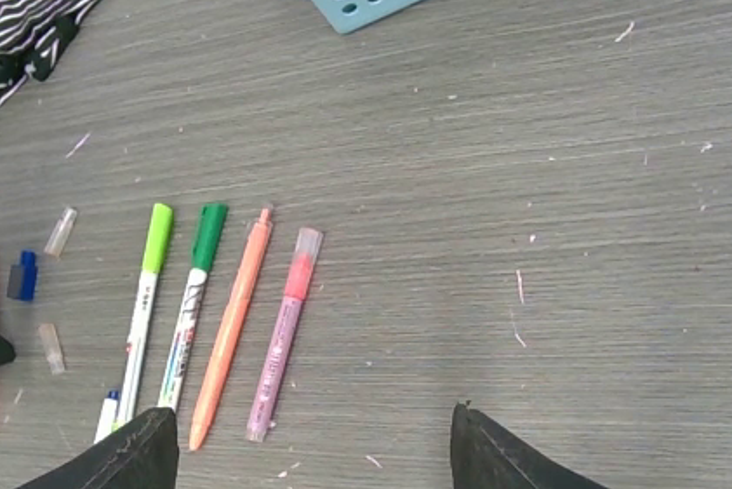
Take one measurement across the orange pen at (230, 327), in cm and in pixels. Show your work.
Physical span ≈ 14.4 cm
Edges: (193, 450), (267, 207)
Apparent span = sqrt((267 - 193)^2 + (450 - 207)^2) = 254 px
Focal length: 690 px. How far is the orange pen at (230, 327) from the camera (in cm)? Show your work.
Depth = focal length * physical span / apparent span = 690 * 14.4 / 254 = 39.1 cm
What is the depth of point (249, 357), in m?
0.388
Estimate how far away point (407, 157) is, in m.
0.369
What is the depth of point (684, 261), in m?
0.309
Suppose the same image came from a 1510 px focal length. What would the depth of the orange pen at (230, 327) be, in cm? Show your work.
Depth = focal length * physical span / apparent span = 1510 * 14.4 / 254 = 85.6 cm
